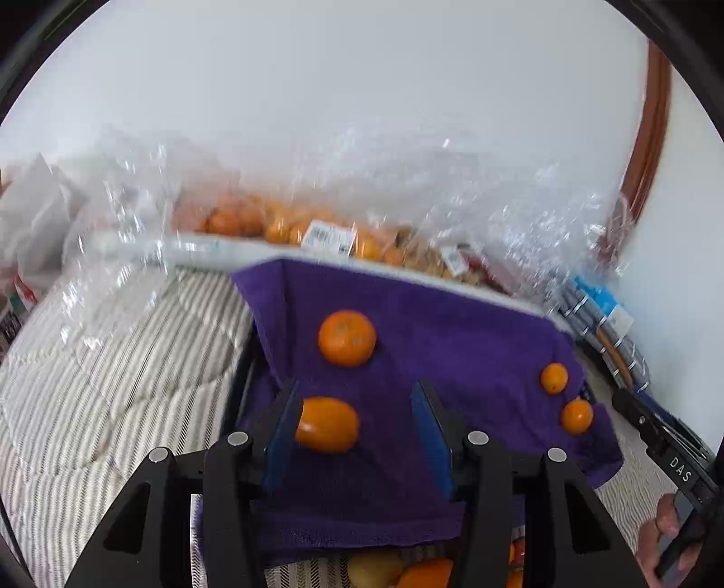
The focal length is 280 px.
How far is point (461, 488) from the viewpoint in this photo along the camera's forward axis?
0.059 metres

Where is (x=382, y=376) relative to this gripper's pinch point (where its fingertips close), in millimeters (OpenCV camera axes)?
(18, 12, 70)

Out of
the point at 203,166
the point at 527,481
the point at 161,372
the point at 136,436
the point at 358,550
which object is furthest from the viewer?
the point at 203,166

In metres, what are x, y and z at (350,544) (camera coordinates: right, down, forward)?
(-0.003, 0.099, 0.088)

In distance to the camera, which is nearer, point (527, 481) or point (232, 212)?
point (527, 481)

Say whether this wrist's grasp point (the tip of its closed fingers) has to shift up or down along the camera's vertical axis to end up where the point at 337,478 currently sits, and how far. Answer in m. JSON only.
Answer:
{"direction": "down", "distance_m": 0.058}

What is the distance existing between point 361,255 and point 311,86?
239 mm

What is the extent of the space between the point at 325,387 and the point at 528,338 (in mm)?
238

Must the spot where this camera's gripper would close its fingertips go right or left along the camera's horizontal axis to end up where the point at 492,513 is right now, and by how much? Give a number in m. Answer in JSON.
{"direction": "right", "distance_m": 0.030}

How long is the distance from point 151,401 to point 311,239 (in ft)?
0.756

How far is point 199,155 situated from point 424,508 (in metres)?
0.362

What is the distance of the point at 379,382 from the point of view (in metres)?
0.196

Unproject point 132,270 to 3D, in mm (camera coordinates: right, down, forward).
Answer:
(-232, -45, 216)

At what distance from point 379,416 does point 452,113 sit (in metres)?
0.392

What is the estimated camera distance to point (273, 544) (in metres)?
0.080

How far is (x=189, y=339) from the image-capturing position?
18.5 centimetres

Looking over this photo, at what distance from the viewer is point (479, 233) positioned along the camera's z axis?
331 millimetres

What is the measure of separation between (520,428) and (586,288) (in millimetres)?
299

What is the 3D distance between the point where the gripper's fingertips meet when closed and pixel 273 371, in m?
0.060

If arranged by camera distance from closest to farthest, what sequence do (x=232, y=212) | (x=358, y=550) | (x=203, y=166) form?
(x=358, y=550), (x=203, y=166), (x=232, y=212)

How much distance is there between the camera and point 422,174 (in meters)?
0.329

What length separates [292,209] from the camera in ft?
1.034

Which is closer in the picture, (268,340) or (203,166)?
(268,340)

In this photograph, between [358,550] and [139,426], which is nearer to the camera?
[358,550]

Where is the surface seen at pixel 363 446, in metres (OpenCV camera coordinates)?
(0.004, 0.081, 0.156)

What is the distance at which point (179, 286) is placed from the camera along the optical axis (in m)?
0.223

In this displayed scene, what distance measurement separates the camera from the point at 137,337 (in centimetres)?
16.8
